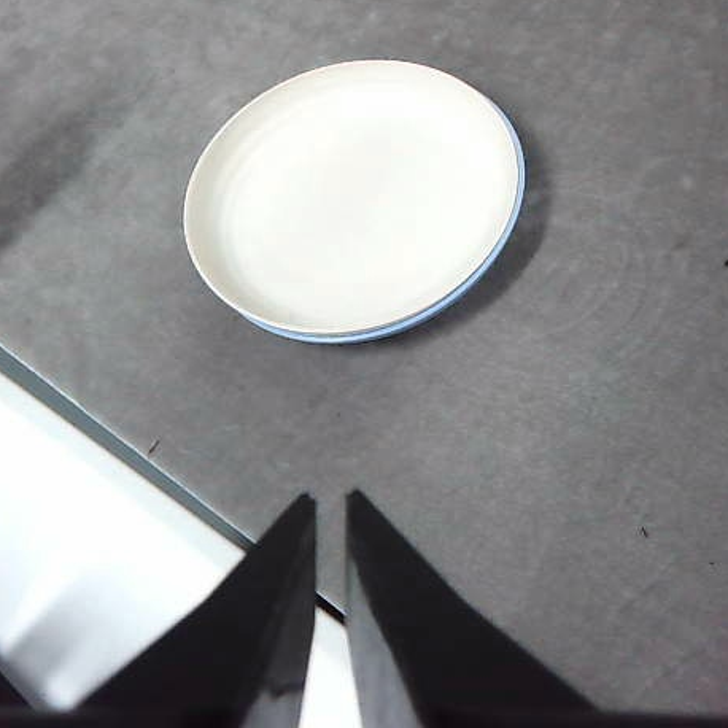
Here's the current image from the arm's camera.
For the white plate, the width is 7.8 in.
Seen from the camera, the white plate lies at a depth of 17.8 in.
